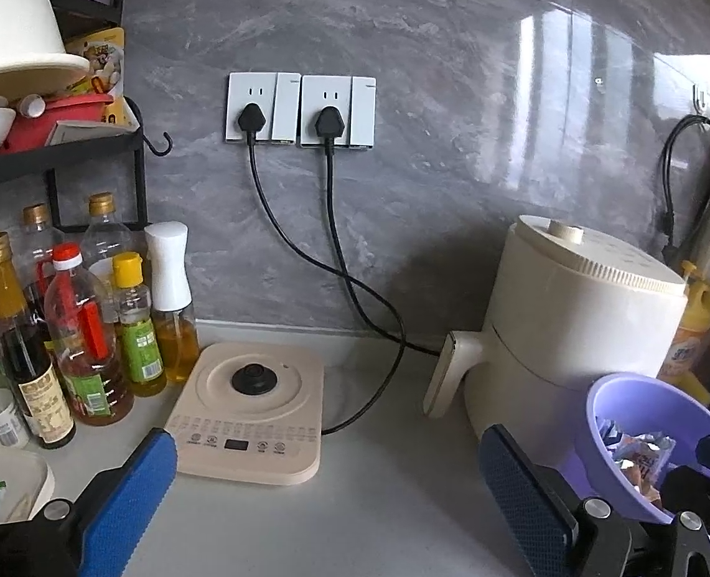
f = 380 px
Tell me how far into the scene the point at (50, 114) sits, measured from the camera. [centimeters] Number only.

22.0

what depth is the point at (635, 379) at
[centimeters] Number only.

28.2

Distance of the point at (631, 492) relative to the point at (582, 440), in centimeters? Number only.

6.1

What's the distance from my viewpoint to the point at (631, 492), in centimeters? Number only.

16.4

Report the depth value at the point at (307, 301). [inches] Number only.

20.4

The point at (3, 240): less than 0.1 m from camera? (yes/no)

no

